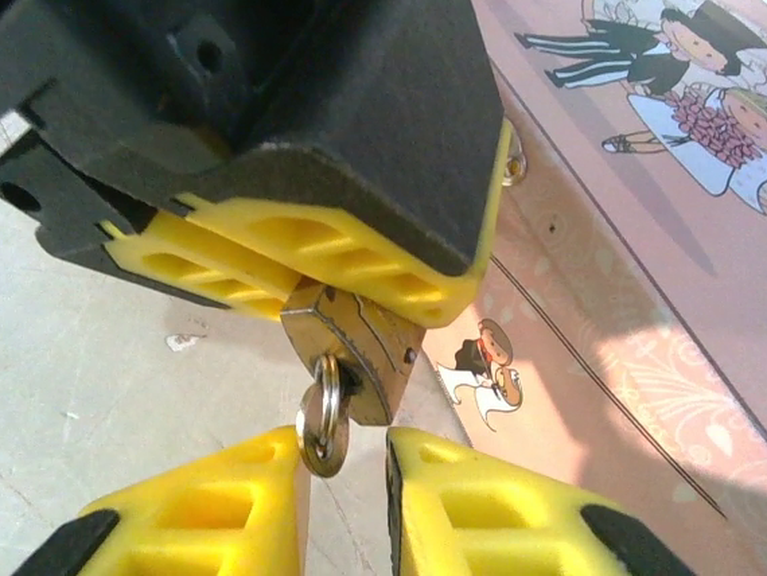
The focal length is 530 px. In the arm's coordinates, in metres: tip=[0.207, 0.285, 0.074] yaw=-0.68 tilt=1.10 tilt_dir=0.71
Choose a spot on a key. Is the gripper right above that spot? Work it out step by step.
Key: pixel (322, 427)
Spot straight below the gripper: (349, 454)
Error right in the image ≈ -0.007 m
Error up in the image ≈ 0.002 m
Image right, in the arm's axes = (cos(yaw), sin(yaw)) = (cos(-0.68), sin(-0.68)) = (0.778, -0.629)
Image up, in the arm's axes = (-sin(yaw), cos(yaw)) = (0.629, 0.778)
Move = error right × image right + error up × image up = -0.007 × (0.778, -0.629) + 0.002 × (0.629, 0.778) = (-0.004, 0.006) m
Target = tip + move = (0.207, 0.285) + (-0.004, 0.006) = (0.203, 0.291) m
Distance to move = √((-0.004)² + 0.006²) = 0.007 m
Lined up (within 0.02 m)? 0.007 < 0.02, so yes
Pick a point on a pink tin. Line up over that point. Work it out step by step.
Pink tin: pixel (643, 199)
Spot straight below the gripper: (349, 454)
Error right in the image ≈ 0.066 m
Error up in the image ≈ 0.056 m
Image right, in the arm's axes = (cos(yaw), sin(yaw)) = (cos(-0.68), sin(-0.68)) = (0.778, -0.629)
Image up, in the arm's axes = (-sin(yaw), cos(yaw)) = (0.629, 0.778)
Move = error right × image right + error up × image up = 0.066 × (0.778, -0.629) + 0.056 × (0.629, 0.778) = (0.087, 0.002) m
Target = tip + move = (0.207, 0.285) + (0.087, 0.002) = (0.294, 0.287) m
Distance to move = √(0.087² + 0.002²) = 0.087 m
Lined up before the move (within 0.02 m)? 0.087 ≥ 0.02, so no
